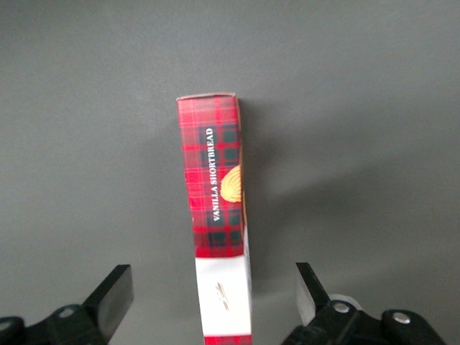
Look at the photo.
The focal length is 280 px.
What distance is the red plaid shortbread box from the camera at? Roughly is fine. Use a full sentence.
As far as I can tell, the red plaid shortbread box is 19 centimetres from the camera.
